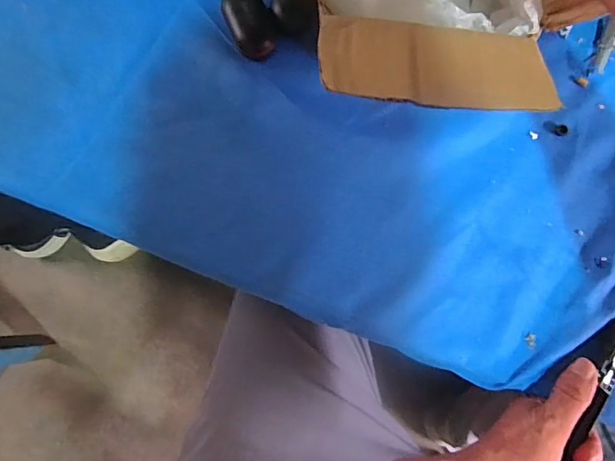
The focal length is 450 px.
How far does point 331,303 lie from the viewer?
0.36m

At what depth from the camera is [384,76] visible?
25.2 centimetres

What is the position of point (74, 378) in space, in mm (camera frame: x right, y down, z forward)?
(-471, 295, 1005)

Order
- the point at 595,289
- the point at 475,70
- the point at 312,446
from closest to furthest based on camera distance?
1. the point at 475,70
2. the point at 595,289
3. the point at 312,446

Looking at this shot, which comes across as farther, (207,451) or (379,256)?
(207,451)

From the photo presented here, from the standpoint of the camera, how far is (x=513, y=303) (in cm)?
34.8

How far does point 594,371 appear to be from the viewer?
31.8 centimetres

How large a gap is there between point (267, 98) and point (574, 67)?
0.28 metres

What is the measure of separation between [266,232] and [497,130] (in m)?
0.21

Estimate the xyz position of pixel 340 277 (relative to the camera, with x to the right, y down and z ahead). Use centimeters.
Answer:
(2.8, 3.6, 36.2)

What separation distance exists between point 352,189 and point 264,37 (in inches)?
6.05

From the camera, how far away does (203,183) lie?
386mm

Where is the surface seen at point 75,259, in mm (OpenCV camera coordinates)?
(-515, 59, 1069)

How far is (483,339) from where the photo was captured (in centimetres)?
34.8

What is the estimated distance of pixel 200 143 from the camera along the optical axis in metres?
0.39

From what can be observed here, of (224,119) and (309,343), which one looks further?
(309,343)

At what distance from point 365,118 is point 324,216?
0.294 feet

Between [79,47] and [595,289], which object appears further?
[79,47]

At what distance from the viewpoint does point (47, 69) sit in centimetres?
40.6

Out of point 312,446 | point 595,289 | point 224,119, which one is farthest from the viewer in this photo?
point 312,446

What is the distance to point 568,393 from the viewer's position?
1.027ft

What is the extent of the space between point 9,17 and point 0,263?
0.75 m

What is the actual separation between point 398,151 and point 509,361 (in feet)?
0.61
